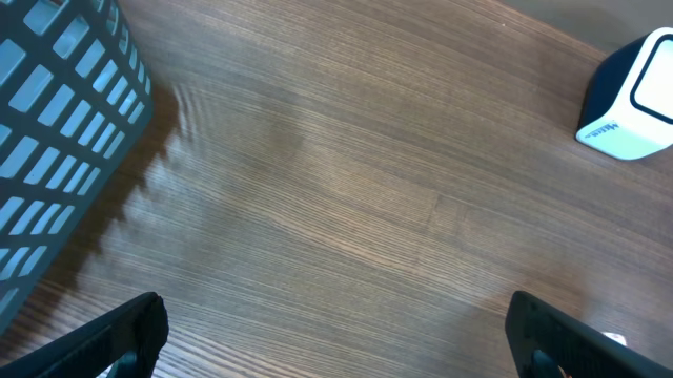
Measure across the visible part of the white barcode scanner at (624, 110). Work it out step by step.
Actual span ≈ 13.1 cm
Edges: (624, 47), (624, 159)
Span in pixels = 159 − 47 = 112 px
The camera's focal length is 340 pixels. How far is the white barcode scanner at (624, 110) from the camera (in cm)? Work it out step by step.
Distance from the camera = focal length × actual span ÷ span in pixels = 340 × 13.1 ÷ 112 = 39.8 cm
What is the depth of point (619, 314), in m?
0.393
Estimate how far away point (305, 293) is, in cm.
34.2
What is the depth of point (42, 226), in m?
0.250
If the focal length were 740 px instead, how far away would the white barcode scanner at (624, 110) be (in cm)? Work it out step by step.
Distance from the camera = focal length × actual span ÷ span in pixels = 740 × 13.1 ÷ 112 = 86.6 cm
